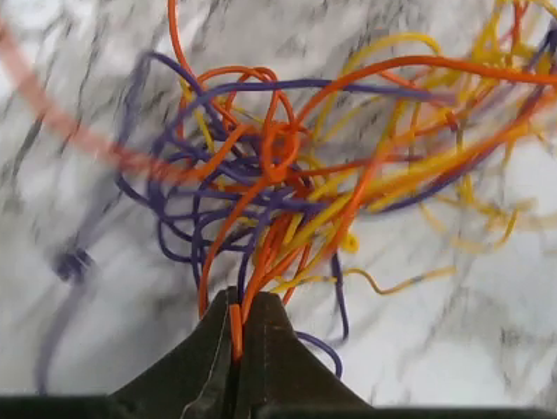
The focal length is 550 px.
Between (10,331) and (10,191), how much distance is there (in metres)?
0.038

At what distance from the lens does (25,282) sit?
14.8 centimetres

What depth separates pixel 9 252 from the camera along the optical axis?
0.145m

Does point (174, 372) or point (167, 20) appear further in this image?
point (167, 20)

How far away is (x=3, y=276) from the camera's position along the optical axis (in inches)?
5.72

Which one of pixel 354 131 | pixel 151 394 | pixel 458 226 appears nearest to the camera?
pixel 151 394

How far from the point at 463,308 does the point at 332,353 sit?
0.208ft

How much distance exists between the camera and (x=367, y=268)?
0.648 ft

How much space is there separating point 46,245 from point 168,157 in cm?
4.2

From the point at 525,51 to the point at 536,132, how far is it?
0.034 metres

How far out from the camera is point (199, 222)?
0.167m

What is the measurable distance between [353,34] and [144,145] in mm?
82

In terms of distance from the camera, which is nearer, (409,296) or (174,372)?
(174,372)

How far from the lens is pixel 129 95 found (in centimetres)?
15.8

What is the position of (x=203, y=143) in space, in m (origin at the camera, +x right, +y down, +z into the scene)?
(-0.023, -0.020, 0.166)

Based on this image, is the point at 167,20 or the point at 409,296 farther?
the point at 409,296

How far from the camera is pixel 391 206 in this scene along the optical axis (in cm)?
20.1

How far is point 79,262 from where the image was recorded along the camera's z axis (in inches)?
6.05

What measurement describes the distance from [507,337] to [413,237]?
0.069 metres

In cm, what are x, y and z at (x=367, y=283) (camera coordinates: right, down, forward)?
(3.2, 2.7, 19.8)

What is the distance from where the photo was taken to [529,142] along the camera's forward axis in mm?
231

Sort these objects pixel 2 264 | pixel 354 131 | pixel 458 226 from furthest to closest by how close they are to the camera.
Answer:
pixel 458 226
pixel 354 131
pixel 2 264

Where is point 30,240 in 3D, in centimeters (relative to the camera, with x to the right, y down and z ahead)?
(-6.8, 0.8, 14.8)
